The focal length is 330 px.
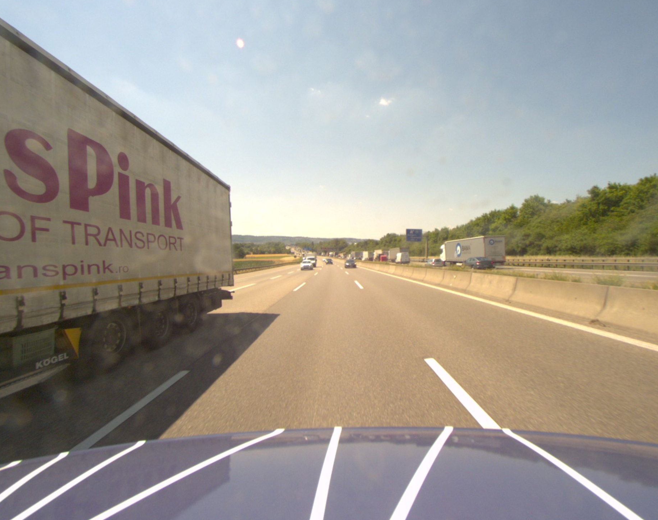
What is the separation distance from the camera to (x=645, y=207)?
42.7 metres

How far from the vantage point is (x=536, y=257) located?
158 ft

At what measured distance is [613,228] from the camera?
42.6 metres

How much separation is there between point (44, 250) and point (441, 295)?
12.8 metres

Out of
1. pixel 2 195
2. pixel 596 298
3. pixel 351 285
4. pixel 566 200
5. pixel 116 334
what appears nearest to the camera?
pixel 2 195

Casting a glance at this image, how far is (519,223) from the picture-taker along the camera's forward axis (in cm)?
7035

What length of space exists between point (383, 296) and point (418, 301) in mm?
2257

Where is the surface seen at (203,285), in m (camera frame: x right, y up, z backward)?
(-3.06, -0.63, -8.13)

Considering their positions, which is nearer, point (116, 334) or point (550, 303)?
point (116, 334)

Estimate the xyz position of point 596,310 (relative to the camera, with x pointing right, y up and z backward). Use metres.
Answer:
(5.83, -1.10, -6.95)

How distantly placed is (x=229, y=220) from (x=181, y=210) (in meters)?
3.32

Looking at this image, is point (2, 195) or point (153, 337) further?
point (153, 337)

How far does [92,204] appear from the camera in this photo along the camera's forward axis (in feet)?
15.1

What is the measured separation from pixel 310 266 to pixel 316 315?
4215 centimetres

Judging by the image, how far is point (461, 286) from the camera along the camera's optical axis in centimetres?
1450

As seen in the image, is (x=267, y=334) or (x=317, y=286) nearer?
(x=267, y=334)

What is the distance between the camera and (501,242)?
125ft

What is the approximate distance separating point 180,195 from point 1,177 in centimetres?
381

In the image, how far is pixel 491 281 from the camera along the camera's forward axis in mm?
11929

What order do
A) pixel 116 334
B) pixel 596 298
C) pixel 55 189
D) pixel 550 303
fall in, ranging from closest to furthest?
1. pixel 55 189
2. pixel 116 334
3. pixel 596 298
4. pixel 550 303

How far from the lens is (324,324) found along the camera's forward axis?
8.49m

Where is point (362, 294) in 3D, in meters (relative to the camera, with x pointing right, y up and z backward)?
(1.58, -1.61, -15.15)

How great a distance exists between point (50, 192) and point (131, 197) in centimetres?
157
